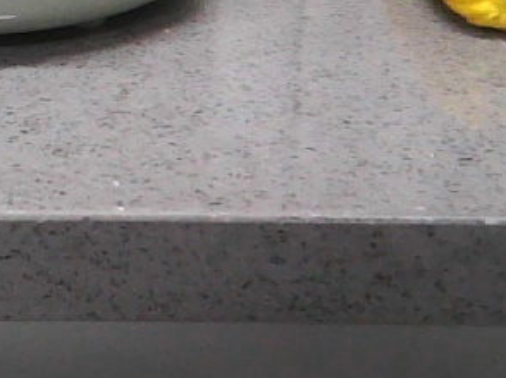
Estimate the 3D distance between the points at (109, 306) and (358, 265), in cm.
7.8
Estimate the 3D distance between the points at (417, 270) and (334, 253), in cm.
2.7
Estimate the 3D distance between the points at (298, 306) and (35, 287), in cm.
8.2
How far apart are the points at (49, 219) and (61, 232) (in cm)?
0.5
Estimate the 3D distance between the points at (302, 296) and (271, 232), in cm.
2.6
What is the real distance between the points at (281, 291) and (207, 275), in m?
0.02
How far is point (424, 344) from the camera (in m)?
0.29
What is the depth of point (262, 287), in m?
0.26
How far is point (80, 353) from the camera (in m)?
0.29
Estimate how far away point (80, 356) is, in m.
0.30
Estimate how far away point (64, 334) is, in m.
0.29
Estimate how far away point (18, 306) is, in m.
0.26
